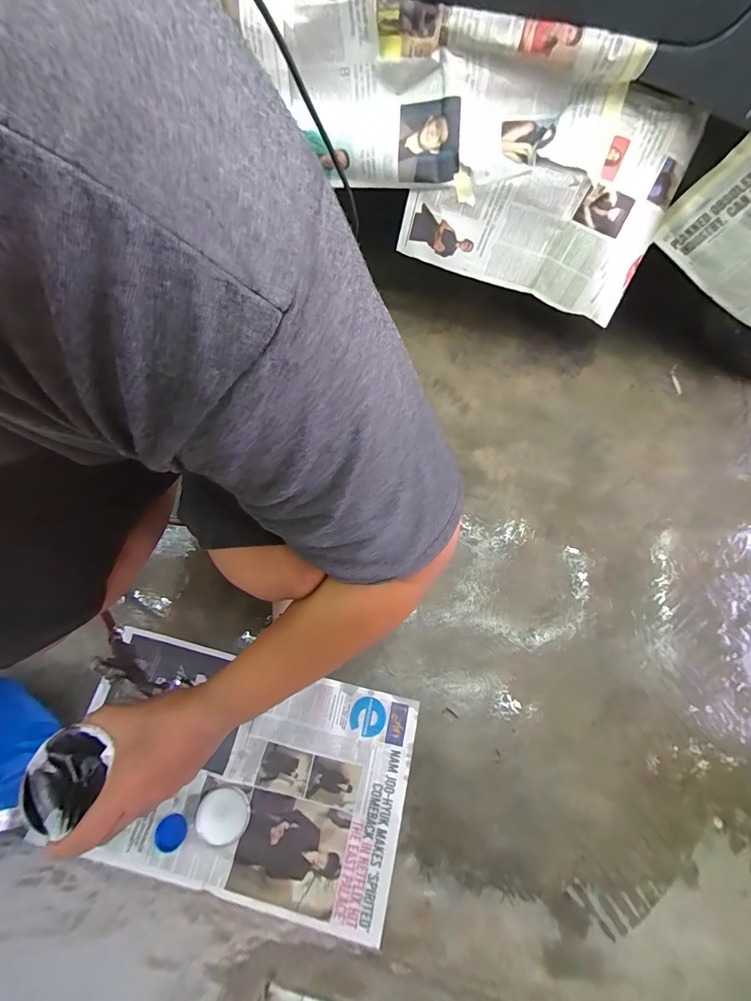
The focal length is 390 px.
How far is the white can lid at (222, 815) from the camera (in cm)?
60.0
